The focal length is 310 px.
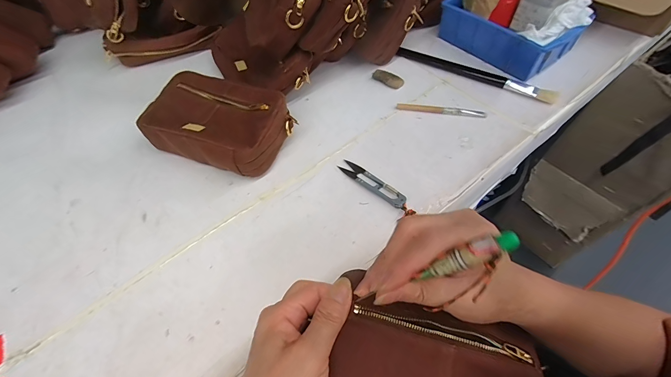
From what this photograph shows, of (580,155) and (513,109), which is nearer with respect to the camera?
(513,109)

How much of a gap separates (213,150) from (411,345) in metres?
0.311

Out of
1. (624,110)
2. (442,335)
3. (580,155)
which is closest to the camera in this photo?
(442,335)

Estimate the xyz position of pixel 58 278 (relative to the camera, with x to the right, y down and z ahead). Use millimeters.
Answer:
(-317, 103, 361)

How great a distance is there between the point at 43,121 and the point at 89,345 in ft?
1.376

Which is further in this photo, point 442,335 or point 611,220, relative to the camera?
point 611,220

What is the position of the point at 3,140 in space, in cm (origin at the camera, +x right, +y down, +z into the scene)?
(-52.9, -7.6, 50.3)

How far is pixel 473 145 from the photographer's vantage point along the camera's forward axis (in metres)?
0.432

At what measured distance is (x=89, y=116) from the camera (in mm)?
531

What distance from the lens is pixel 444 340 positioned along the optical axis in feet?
0.763

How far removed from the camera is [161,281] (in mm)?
351

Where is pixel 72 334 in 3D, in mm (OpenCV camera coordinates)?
(-271, 150, 324)

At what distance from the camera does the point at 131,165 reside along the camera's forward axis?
0.451 meters

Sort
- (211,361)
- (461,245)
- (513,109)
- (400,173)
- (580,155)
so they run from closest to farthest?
1. (461,245)
2. (211,361)
3. (400,173)
4. (513,109)
5. (580,155)

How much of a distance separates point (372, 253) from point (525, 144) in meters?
0.276

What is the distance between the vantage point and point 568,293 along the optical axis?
0.879ft

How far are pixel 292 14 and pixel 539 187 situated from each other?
2.814 feet

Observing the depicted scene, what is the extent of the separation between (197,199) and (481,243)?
351 millimetres

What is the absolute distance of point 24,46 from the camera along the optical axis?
54.8 centimetres

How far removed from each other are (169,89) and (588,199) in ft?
3.287

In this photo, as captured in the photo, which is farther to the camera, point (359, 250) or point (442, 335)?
point (359, 250)

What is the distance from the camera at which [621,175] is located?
2.461ft

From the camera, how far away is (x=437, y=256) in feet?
0.615
